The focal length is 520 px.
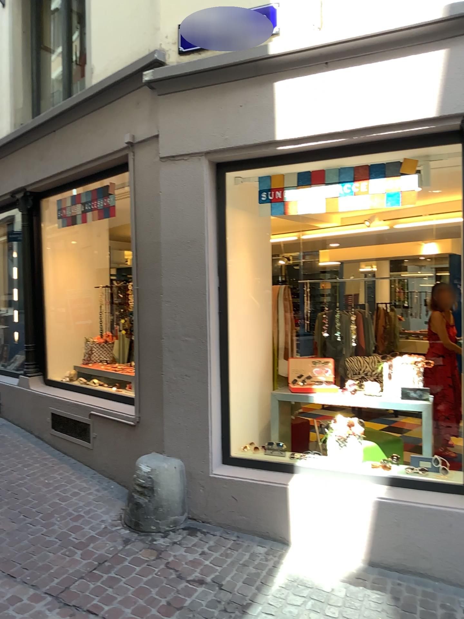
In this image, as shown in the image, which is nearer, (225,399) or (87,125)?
(225,399)

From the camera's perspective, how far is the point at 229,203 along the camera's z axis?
12.6ft

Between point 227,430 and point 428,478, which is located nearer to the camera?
point 428,478

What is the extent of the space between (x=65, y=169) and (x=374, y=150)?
2.88 metres

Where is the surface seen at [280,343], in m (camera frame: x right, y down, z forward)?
(0.41, 0.31, 4.50)

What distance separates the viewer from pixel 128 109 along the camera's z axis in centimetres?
403

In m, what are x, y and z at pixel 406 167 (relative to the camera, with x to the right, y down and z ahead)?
(1.16, -0.94, 3.45)

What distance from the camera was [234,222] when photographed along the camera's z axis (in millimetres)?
3904

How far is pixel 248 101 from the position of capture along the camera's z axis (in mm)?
3488

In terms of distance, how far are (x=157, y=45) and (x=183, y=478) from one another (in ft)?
10.5

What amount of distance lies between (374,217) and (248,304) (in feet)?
4.11

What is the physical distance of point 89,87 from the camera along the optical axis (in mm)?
4297

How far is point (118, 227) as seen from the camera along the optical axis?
4.93m

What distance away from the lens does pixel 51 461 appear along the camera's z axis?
4.68 m

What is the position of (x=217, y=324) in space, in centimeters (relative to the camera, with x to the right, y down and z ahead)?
(-11, 12, 372)

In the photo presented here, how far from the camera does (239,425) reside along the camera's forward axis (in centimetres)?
399

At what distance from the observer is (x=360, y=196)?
337cm

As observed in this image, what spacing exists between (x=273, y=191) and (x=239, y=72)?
82cm

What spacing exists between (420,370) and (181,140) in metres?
2.42

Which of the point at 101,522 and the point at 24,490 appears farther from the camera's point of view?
the point at 24,490

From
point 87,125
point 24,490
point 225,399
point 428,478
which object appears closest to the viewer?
point 428,478

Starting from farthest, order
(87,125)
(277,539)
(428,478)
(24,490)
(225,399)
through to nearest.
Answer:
(87,125), (24,490), (225,399), (277,539), (428,478)

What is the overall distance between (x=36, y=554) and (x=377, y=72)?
3659 mm
